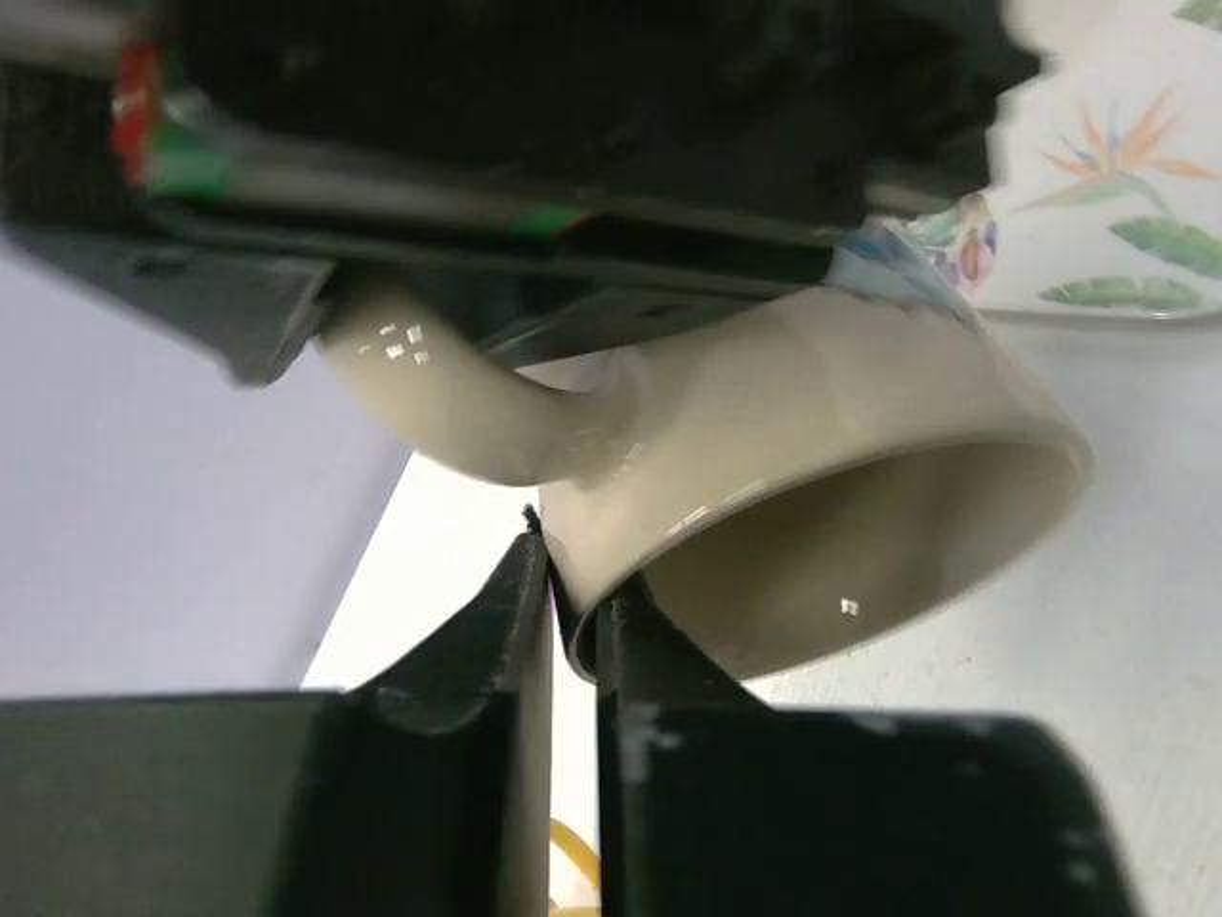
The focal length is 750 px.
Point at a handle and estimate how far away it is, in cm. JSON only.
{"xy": [485, 421], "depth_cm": 10.0}
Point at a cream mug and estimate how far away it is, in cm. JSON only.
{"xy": [816, 463], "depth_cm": 9.9}
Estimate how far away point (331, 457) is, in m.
0.621
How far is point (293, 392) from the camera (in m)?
0.586
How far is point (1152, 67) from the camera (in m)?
0.345
